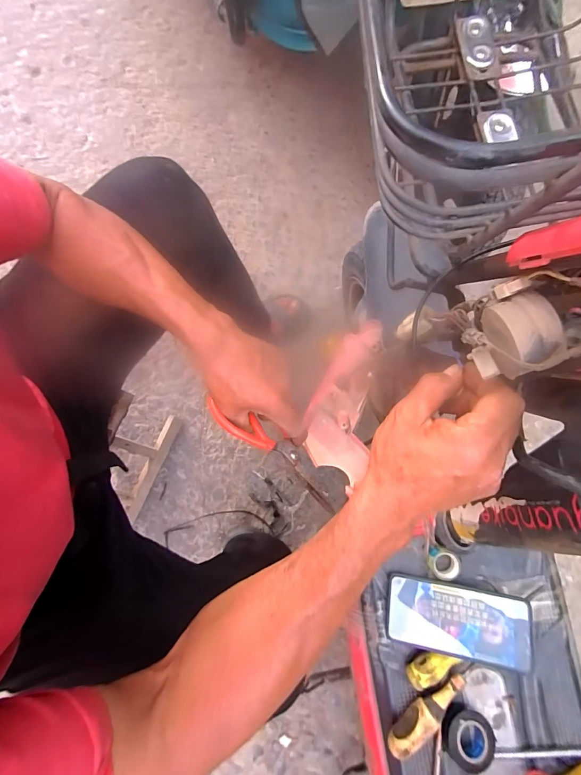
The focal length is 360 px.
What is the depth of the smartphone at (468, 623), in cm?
43.7
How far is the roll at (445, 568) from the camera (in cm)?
46.3
